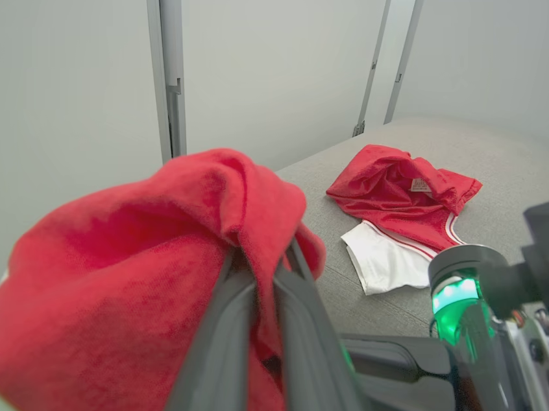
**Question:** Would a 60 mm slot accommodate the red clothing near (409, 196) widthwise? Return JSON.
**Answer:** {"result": false}

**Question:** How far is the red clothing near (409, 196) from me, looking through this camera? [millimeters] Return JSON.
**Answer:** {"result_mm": 472}

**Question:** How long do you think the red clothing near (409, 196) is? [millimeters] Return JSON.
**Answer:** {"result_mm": 180}

